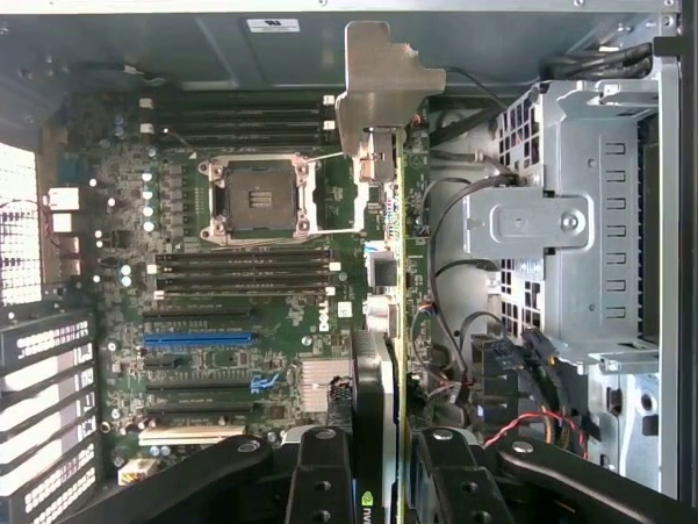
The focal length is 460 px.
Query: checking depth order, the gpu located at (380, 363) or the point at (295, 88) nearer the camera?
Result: The gpu located at (380, 363)
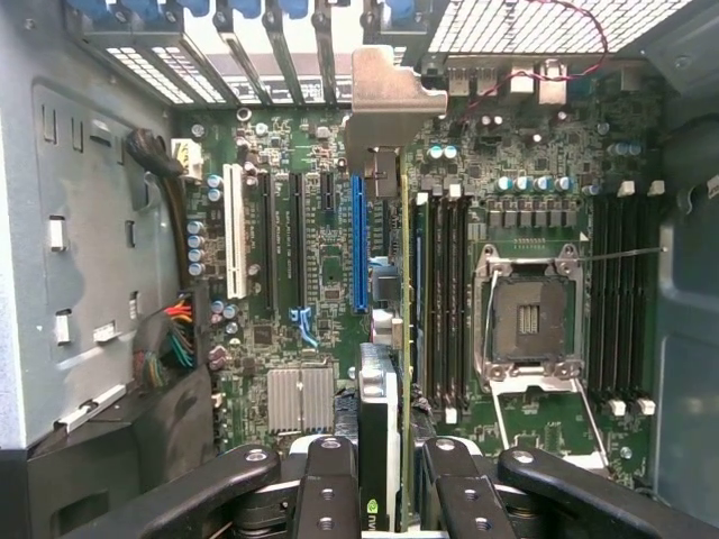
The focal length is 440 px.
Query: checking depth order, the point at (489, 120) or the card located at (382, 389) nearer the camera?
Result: The card located at (382, 389)
